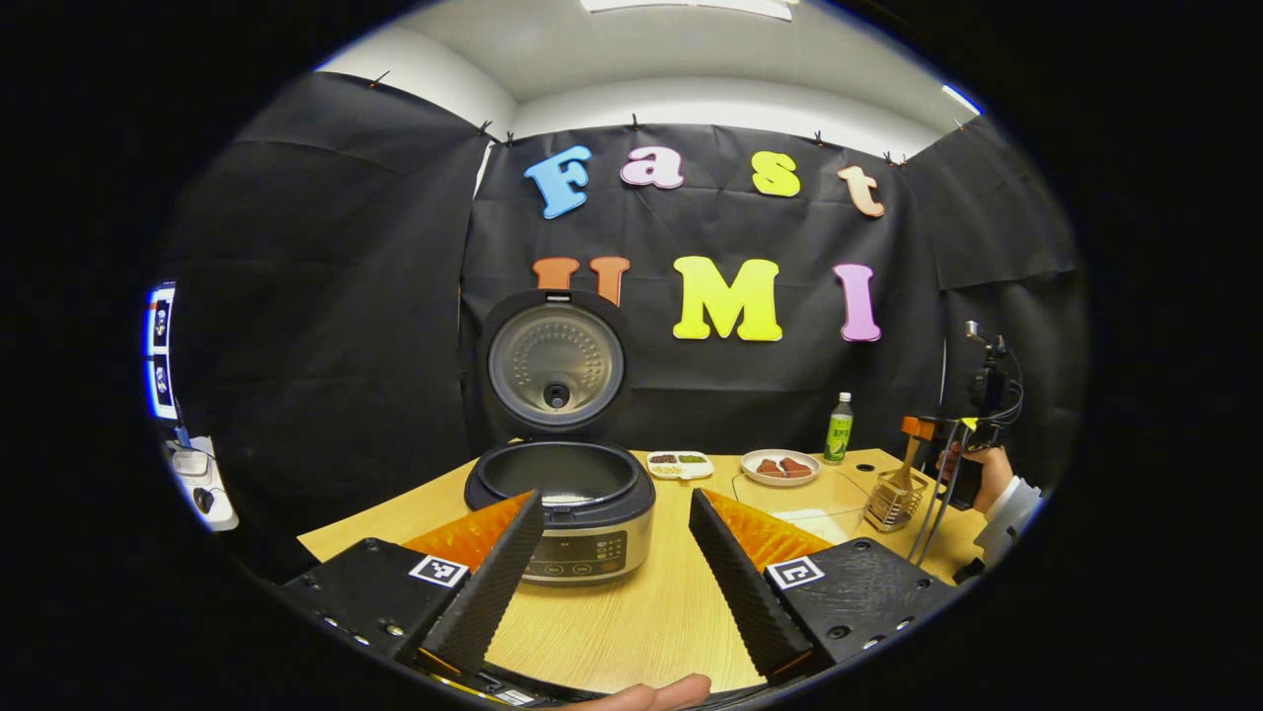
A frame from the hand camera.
Input: If the arm was aimed at the rice cooker at (607, 516) but stopped at the green-labelled bottle at (840, 421), on which side of its target did it miss, right or left?
Output: right
Input: As the camera sees it, on which side, left or right, is the green-labelled bottle at (840, 421) free to be touched without a sideways swipe also catching the rice cooker at (607, 516)?
Output: right
Input: If a depth cutoff kept only the closer of the green-labelled bottle at (840, 421) and the rice cooker at (607, 516), would the green-labelled bottle at (840, 421) be cut out?
Output: yes
